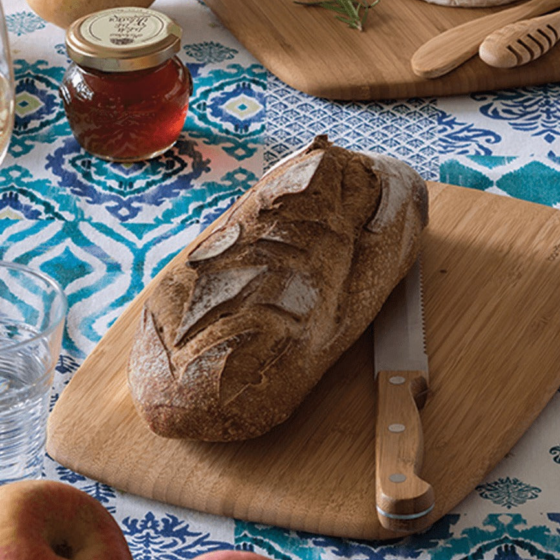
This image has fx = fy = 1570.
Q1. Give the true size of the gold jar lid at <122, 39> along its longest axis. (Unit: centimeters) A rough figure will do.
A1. 6 centimeters

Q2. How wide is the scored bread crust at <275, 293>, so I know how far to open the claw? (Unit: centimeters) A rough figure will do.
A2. 8 centimeters

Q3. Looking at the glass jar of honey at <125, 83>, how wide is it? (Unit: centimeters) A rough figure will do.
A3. 8 centimeters

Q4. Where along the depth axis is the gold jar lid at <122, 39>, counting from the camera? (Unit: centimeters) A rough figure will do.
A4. 88 centimeters

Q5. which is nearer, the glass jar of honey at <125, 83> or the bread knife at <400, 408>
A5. the bread knife

